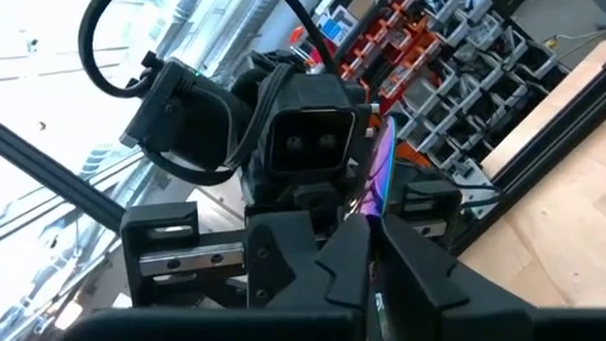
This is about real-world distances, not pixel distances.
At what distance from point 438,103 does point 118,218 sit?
184.4 centimetres

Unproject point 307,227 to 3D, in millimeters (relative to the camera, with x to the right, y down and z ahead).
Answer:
(2, 27, 185)

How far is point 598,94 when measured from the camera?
1.737ft

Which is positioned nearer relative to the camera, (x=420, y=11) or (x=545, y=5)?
(x=420, y=11)

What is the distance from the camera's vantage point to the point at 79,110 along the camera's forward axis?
12.962ft

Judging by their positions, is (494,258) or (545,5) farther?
(545,5)

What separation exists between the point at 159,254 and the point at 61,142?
4.43 meters

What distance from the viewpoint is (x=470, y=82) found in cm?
201.3

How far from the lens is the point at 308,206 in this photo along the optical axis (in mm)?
206

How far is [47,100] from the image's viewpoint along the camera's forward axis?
140.18 inches

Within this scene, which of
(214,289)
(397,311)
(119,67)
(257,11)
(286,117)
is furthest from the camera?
(257,11)

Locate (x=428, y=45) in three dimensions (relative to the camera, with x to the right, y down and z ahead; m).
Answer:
(0.685, -0.677, 2.026)

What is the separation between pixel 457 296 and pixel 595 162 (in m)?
0.54

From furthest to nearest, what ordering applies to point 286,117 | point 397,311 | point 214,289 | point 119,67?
1. point 119,67
2. point 214,289
3. point 286,117
4. point 397,311

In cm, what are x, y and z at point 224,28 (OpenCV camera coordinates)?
(-93.2, -172.3, 469.4)

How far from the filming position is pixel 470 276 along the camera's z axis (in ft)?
0.22

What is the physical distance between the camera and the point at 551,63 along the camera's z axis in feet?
6.21

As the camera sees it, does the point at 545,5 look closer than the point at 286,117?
No

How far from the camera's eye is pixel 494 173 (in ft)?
2.13

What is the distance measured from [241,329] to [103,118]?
4.79 meters

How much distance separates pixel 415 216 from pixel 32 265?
16.709 feet

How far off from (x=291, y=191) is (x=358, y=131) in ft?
0.16

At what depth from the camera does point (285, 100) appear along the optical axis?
0.19 metres
